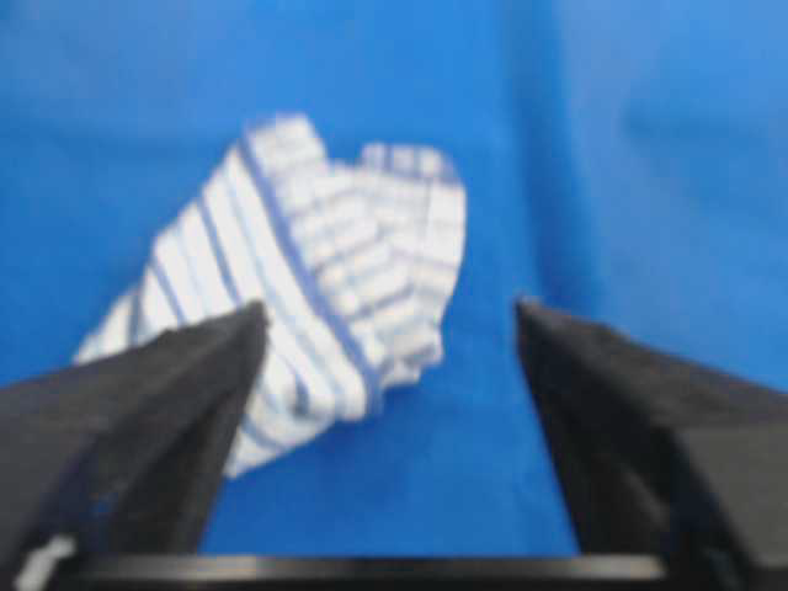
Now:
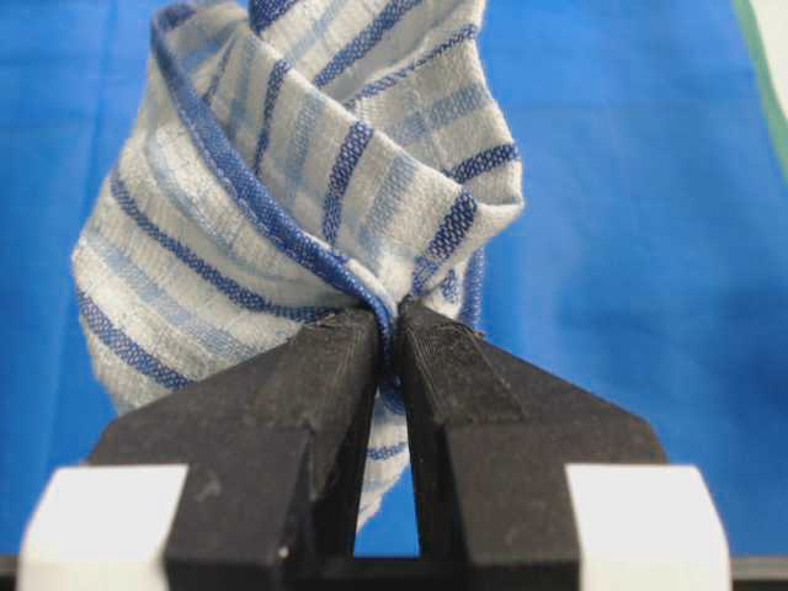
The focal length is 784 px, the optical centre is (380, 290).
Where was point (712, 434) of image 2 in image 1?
out of view
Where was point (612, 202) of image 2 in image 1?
out of view
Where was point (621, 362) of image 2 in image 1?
[702, 152]
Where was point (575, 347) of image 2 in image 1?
[642, 133]
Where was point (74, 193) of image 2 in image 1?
out of view
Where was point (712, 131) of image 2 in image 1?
out of view
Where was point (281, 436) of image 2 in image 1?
on the gripper
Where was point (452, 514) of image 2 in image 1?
on the gripper
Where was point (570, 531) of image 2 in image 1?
on the gripper
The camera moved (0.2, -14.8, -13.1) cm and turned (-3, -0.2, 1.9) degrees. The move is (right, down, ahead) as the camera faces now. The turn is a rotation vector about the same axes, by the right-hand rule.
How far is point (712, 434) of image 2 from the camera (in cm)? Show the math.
Same point in image 1: out of view, so can't triangulate
Depth by eye ≈ 50.9 cm
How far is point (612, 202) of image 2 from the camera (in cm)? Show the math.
Same point in image 1: out of view, so can't triangulate
Depth by eye ≈ 59.5 cm
